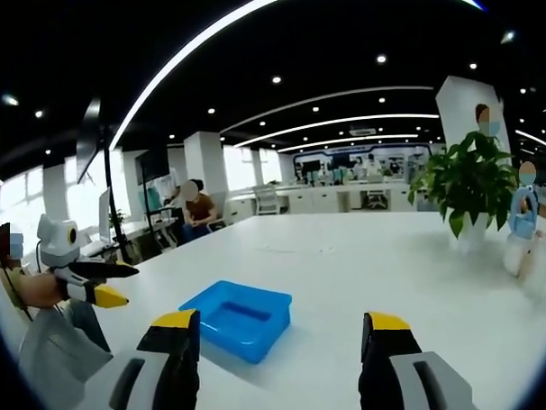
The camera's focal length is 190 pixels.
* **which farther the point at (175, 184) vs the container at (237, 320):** point at (175, 184)
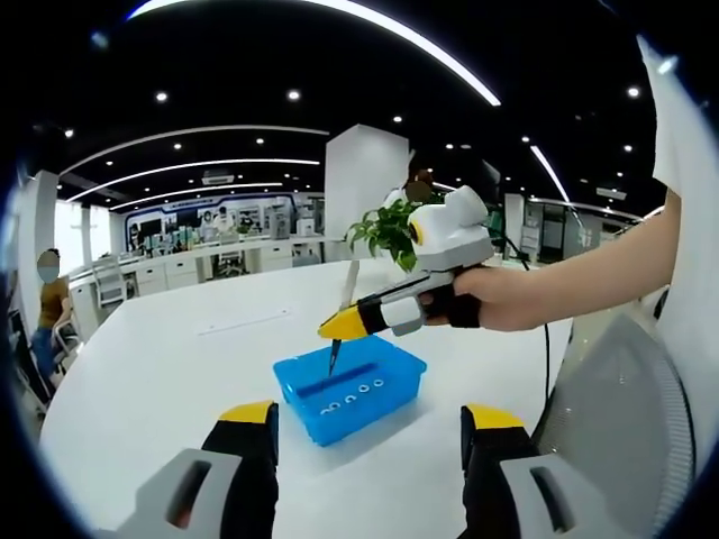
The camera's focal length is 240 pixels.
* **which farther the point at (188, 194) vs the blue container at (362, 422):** point at (188, 194)
